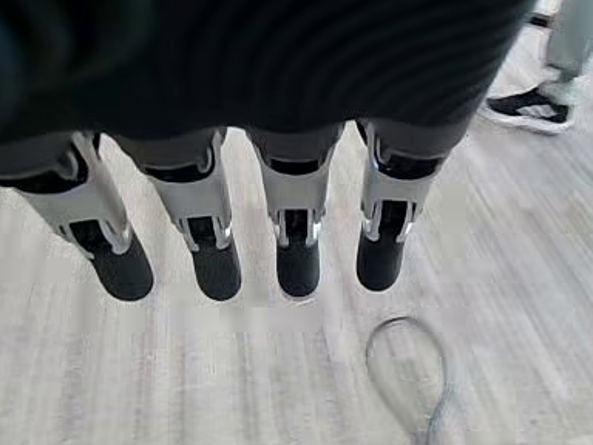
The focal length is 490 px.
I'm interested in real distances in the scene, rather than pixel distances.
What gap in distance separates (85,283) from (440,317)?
19.87 inches

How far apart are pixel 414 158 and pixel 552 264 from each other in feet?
2.783

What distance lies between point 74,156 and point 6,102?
2.8 centimetres

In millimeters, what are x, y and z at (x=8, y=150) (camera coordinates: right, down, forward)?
(-43, -10, 80)

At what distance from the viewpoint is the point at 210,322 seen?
657 millimetres

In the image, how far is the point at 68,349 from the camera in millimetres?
600

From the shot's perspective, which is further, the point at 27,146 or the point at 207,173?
the point at 207,173

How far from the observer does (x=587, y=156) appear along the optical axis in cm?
107.7

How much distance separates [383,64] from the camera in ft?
0.218

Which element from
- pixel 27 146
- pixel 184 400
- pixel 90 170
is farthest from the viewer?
pixel 184 400

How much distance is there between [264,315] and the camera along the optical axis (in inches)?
26.55

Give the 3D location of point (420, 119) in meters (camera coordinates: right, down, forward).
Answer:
(0.019, -0.016, 0.076)

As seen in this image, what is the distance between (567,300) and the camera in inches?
30.04

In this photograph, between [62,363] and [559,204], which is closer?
[62,363]

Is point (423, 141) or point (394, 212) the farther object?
point (394, 212)

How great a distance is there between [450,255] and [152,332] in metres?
0.489

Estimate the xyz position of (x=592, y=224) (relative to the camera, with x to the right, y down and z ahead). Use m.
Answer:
(0.578, 0.003, 0.907)

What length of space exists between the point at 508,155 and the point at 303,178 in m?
1.042

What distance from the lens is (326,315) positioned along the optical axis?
687 mm

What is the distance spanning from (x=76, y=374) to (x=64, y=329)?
70mm

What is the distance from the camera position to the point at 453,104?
73 mm

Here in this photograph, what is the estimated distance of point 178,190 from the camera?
0.386 feet

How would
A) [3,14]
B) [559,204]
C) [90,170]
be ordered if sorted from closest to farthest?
[3,14] < [90,170] < [559,204]
